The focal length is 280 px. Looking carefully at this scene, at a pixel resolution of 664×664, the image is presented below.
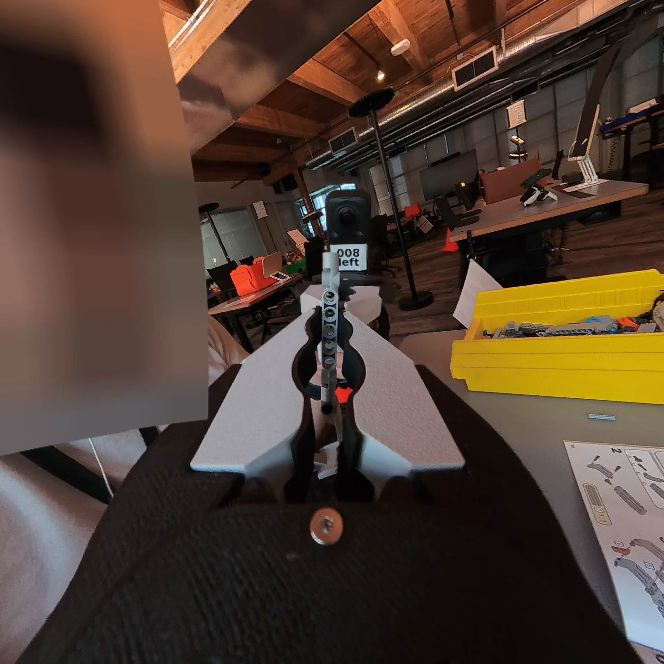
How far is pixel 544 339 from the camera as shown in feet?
1.168

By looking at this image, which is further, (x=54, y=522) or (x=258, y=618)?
(x=54, y=522)

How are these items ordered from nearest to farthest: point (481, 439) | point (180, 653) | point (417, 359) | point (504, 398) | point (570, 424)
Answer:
1. point (180, 653)
2. point (481, 439)
3. point (570, 424)
4. point (504, 398)
5. point (417, 359)

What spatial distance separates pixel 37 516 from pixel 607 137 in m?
7.041

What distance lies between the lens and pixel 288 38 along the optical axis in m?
2.410

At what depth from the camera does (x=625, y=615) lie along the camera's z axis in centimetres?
18.8

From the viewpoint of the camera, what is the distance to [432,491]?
59 mm

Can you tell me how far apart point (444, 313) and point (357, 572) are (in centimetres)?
278.6

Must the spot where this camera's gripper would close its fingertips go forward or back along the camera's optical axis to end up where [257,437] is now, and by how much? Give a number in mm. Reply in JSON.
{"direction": "back", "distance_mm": 83}

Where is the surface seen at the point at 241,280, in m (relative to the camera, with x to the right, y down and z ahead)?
(-0.964, -0.544, 2.970)

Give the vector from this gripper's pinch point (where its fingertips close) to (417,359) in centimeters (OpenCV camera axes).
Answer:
(18.8, 7.3, 45.3)

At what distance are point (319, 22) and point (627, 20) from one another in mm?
6041

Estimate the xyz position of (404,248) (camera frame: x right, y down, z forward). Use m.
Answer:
(0.749, -0.864, 2.892)

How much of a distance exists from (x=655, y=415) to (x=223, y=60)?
4.006m

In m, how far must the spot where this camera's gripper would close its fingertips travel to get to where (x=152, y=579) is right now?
0.124

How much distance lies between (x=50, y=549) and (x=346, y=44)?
601.8cm

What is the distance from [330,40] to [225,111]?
1565mm

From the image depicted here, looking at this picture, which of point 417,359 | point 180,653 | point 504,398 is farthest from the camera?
point 417,359

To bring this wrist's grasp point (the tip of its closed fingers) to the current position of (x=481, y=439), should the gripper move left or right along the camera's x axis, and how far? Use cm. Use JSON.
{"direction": "right", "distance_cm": 3.9}

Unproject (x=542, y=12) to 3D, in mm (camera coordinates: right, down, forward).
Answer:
(3474, -5263, 4591)

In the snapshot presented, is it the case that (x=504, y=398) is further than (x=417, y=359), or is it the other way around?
(x=417, y=359)

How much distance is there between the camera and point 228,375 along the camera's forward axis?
0.295 feet

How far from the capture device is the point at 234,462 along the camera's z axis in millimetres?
65

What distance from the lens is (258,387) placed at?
8.5 centimetres

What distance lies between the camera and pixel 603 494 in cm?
26.3

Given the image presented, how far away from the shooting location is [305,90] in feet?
16.112

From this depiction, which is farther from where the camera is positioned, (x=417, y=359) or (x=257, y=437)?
(x=417, y=359)
